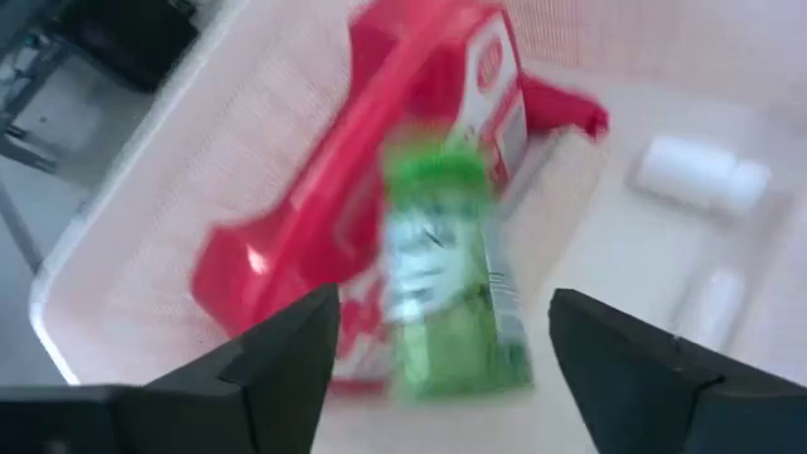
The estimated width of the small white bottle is 52 millimetres.
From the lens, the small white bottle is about 295 millimetres away.
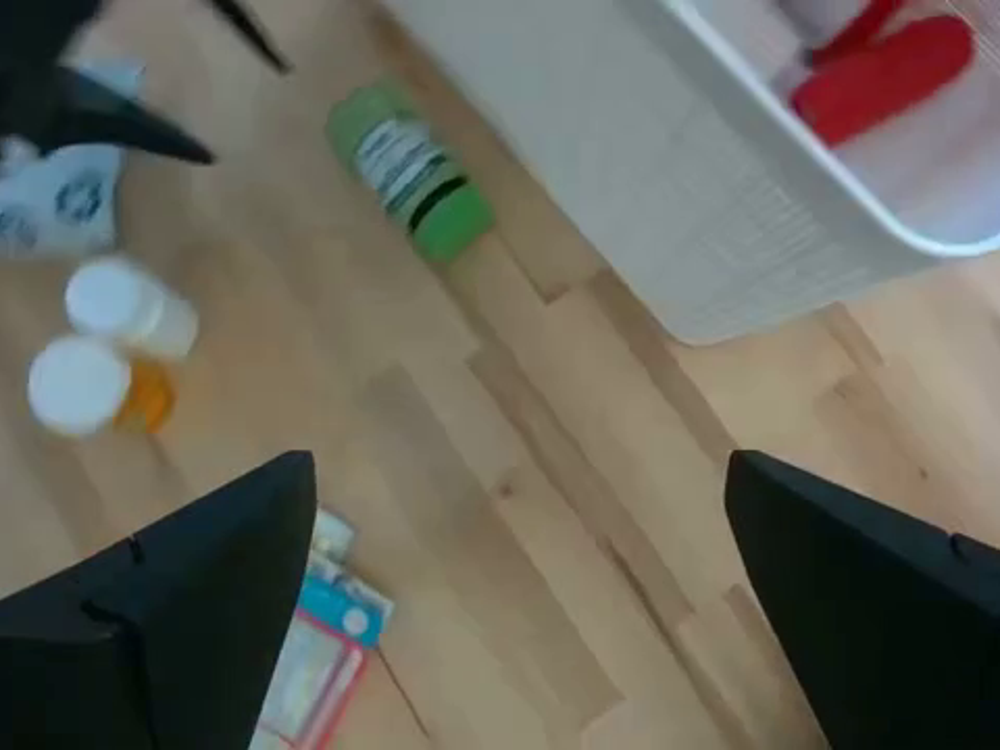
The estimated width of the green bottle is 42 millimetres.
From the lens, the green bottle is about 345 millimetres away.
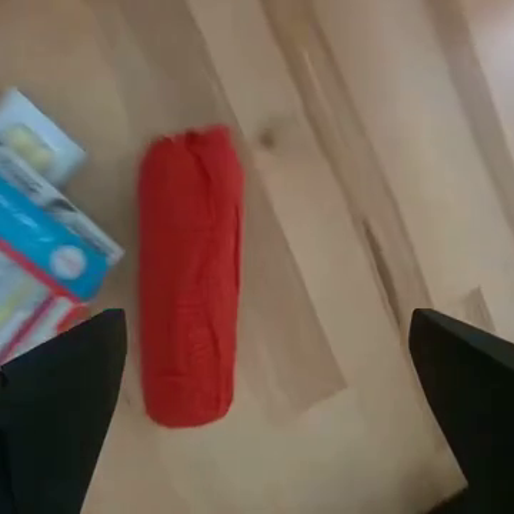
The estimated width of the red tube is 41 millimetres.
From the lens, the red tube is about 181 millimetres away.
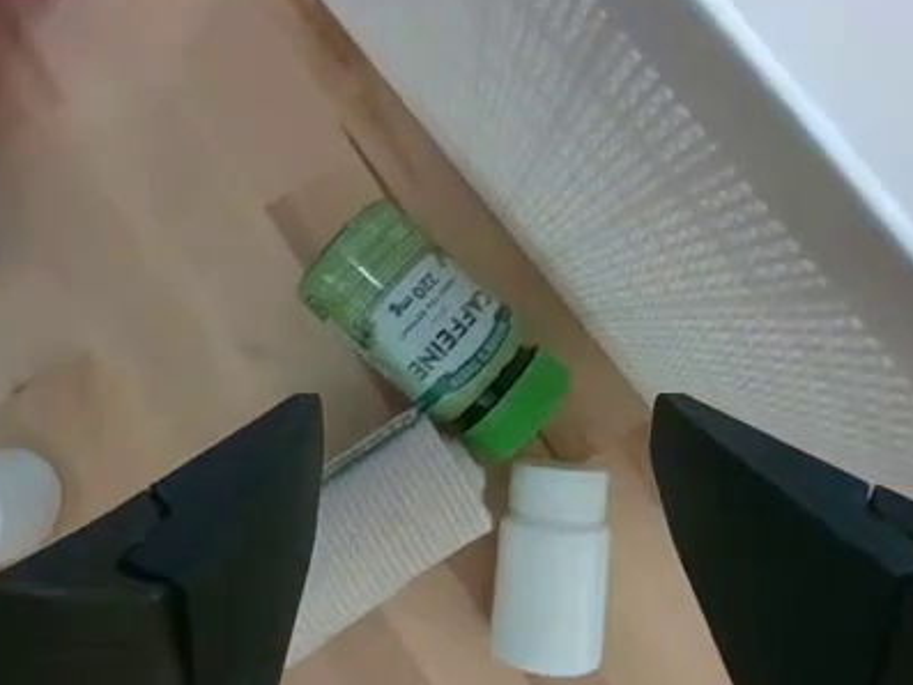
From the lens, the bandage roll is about 262 millimetres away.
